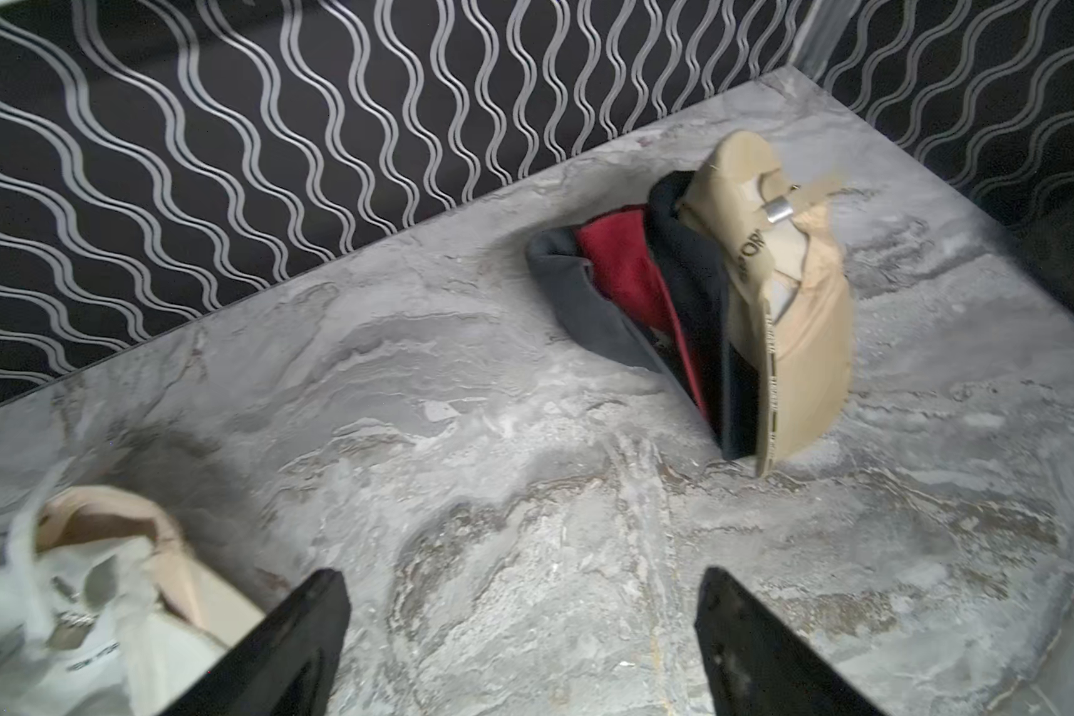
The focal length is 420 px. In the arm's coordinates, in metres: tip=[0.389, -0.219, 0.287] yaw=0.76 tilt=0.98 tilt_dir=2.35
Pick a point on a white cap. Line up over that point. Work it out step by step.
White cap: at (28, 624)
Going straight down, the gripper lands at: (535, 601)
Error right in the picture: about -0.346 m
Error up in the picture: about -0.013 m
Picture right, in the arm's axes = (cos(yaw), sin(yaw)) = (cos(0.76), sin(0.76)) = (0.725, 0.689)
Picture up, in the arm's axes = (-sin(yaw), cos(yaw)) = (-0.689, 0.725)
Move = error right * picture right + error up * picture up = -0.346 * (0.725, 0.689) + (-0.013) * (-0.689, 0.725) = (-0.242, -0.248) m
Target = tip + move = (0.389, -0.219) + (-0.242, -0.248) = (0.147, -0.467) m
Length of the move = sqrt((-0.242)^2 + (-0.248)^2) = 0.347 m
Lined up before moving (within 0.02 m)? 0.347 >= 0.02, so no
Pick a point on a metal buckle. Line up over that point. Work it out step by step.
Metal buckle: at (779, 211)
Going straight down, the gripper lands at: (535, 601)
Error right in the picture: about 0.219 m
Error up in the picture: about 0.279 m
Picture right, in the arm's axes = (cos(yaw), sin(yaw)) = (cos(0.76), sin(0.76)) = (0.725, 0.689)
Picture up, in the arm's axes = (-sin(yaw), cos(yaw)) = (-0.689, 0.725)
Move = error right * picture right + error up * picture up = 0.219 * (0.725, 0.689) + 0.279 * (-0.689, 0.725) = (-0.033, 0.353) m
Target = tip + move = (0.389, -0.219) + (-0.033, 0.353) = (0.356, 0.134) m
Length of the move = sqrt((-0.033)^2 + 0.353^2) = 0.355 m
Lined up before moving (within 0.02 m)? 0.355 >= 0.02, so no
